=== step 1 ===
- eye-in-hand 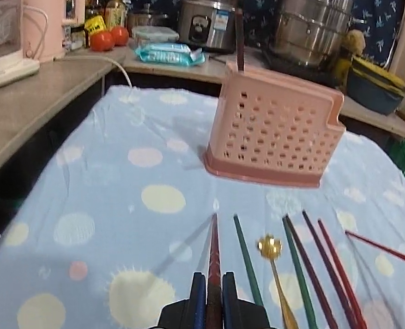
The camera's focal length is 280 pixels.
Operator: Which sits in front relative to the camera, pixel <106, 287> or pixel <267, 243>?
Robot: Pixel <106, 287>.
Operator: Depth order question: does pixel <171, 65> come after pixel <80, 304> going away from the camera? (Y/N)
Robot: Y.
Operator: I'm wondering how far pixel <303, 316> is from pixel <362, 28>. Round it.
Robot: 132 centimetres.
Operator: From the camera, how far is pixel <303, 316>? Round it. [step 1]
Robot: 23 centimetres.
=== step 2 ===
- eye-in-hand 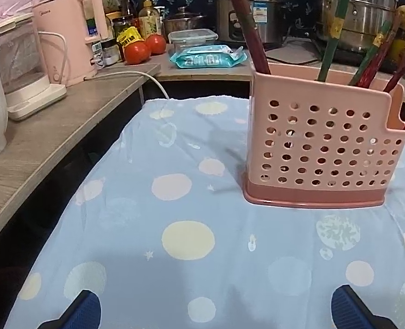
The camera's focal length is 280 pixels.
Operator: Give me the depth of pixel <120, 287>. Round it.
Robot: 24 centimetres.
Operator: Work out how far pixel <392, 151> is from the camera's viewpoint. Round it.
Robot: 27 centimetres.
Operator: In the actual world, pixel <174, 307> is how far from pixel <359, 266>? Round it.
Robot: 18 centimetres.
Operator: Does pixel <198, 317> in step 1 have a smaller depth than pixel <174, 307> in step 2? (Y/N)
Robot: Y.
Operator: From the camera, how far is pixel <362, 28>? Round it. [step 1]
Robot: 107 centimetres.
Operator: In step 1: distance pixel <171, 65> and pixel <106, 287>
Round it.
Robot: 68 centimetres.
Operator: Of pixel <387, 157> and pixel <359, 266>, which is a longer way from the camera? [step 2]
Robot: Pixel <387, 157>.
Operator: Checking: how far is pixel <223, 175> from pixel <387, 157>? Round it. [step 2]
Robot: 20 centimetres.
